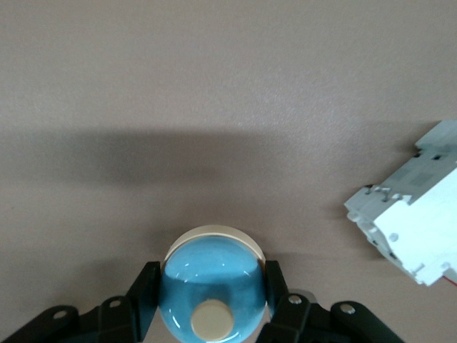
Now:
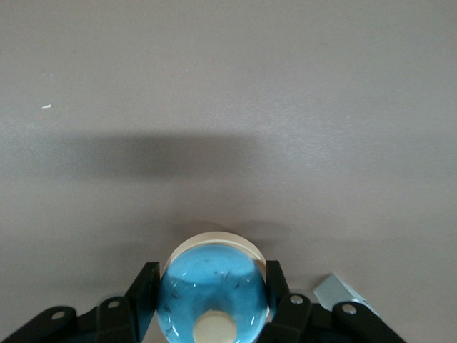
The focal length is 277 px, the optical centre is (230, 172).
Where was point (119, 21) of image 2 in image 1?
out of view
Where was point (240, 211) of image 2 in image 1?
[333, 24]
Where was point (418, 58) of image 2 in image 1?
out of view
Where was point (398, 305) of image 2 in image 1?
out of view
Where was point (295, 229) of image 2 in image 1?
[402, 51]
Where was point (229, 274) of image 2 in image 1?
moved
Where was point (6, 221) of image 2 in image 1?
[25, 29]
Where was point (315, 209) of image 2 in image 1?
[431, 23]
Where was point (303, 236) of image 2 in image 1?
[412, 62]
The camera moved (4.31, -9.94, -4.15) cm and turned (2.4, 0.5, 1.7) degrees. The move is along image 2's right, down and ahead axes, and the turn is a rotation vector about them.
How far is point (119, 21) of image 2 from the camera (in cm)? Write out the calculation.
Same point in image 1: out of view, so can't triangulate
Estimated depth: about 17.7 cm
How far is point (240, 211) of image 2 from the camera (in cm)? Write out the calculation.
Same point in image 1: (333, 24)
Lens distortion: small
With the camera's turn undone = (333, 24) rotated by (-2.4, -0.5, -1.7) degrees = (324, 36)
Disparity in y = 36 - 211 = -175 px
Pixels from centre = 36 - 172 = -136 px
Depth = (focal length * move down - pixels from centre * move ahead) / disparity = (277 * (-9.94) - (-136) * (-4.15)) / (-175) = (-2753.38 - 564.4) / (-175) = -3317.78 / (-175) = 19.0 cm
